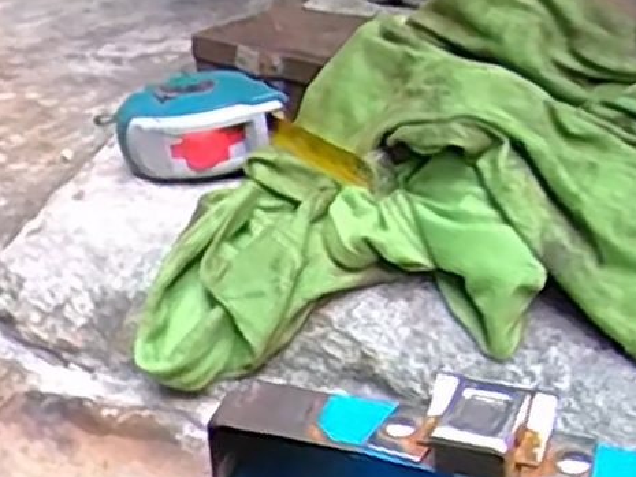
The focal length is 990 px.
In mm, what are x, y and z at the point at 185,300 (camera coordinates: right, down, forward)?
(-64, 30, 479)

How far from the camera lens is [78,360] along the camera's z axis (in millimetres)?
483

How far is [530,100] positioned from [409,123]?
6.0 cm

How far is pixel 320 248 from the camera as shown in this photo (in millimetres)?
451

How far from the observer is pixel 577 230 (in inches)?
16.19

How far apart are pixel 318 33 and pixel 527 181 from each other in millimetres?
266

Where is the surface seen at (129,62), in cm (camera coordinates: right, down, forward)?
(-17.7, -16.6, 94.0)

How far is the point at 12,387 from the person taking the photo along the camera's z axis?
47.0cm

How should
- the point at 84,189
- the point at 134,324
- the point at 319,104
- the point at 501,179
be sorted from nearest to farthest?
the point at 501,179
the point at 134,324
the point at 319,104
the point at 84,189

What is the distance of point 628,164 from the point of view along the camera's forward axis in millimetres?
458

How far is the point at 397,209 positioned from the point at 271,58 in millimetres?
209

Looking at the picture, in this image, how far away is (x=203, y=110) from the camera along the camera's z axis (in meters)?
0.572

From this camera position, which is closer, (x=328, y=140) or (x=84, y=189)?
(x=328, y=140)

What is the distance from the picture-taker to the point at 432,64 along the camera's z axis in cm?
48.1

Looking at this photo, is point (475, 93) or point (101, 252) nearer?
point (475, 93)

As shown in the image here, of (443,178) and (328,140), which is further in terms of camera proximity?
(328,140)

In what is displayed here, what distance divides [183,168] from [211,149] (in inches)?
0.78

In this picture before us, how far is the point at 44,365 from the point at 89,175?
0.148 metres

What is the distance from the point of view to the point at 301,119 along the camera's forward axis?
1.752ft

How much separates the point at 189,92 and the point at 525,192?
0.813 ft

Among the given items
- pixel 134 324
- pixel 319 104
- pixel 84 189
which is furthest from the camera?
pixel 84 189

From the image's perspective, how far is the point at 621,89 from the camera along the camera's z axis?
0.482 metres

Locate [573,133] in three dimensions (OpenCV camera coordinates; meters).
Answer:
(0.120, -0.049, 0.462)
